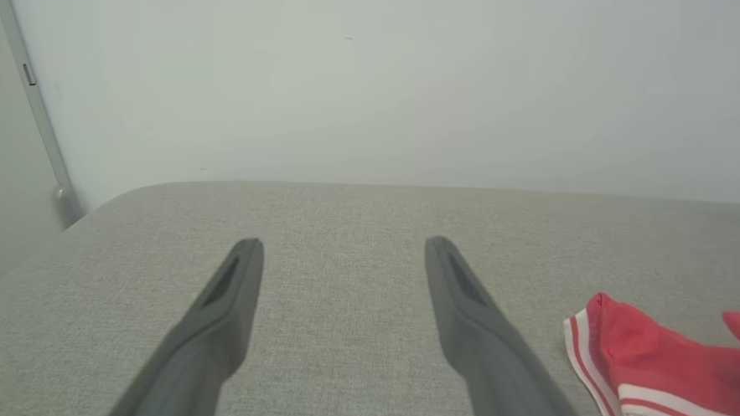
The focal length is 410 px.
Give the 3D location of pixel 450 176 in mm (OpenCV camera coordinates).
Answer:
(144, -58, 734)

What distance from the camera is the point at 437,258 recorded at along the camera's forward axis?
0.316ft

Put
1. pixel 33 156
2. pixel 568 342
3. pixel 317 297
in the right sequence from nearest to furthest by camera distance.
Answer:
1. pixel 568 342
2. pixel 317 297
3. pixel 33 156

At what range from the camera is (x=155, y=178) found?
784mm

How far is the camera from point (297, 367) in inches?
10.17

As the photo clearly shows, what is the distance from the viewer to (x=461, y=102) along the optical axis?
678 millimetres

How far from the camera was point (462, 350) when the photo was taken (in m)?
0.080

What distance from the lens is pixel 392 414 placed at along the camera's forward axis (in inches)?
9.14

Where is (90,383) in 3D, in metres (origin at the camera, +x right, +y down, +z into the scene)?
(-0.175, 0.111, 0.247)

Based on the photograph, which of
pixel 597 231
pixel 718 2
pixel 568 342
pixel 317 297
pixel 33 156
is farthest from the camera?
pixel 33 156

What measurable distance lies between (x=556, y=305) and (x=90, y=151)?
0.834 metres

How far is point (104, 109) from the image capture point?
28.44 inches

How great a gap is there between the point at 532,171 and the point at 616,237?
1.090 feet

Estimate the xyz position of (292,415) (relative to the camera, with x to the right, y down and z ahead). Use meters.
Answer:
(-0.044, 0.118, 0.230)

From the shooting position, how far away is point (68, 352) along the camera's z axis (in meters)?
0.269

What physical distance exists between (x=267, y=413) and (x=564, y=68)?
2.128ft

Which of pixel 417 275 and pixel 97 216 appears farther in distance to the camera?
pixel 97 216

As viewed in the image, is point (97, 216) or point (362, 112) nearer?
point (97, 216)

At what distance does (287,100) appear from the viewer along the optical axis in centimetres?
69.3

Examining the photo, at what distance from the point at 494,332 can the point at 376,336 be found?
0.715ft

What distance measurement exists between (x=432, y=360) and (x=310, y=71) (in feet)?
1.754

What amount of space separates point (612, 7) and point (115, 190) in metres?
0.924

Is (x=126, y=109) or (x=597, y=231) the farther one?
(x=126, y=109)
